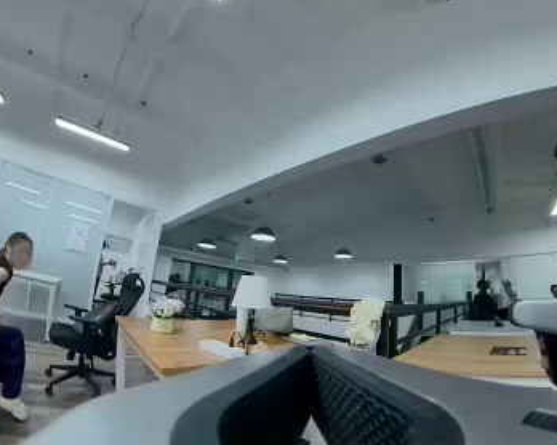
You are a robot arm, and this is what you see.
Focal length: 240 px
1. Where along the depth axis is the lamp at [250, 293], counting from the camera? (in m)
approx. 1.23 meters
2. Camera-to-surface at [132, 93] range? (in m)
approx. 3.40 meters
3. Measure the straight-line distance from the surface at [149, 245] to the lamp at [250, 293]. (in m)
approx. 4.10 meters
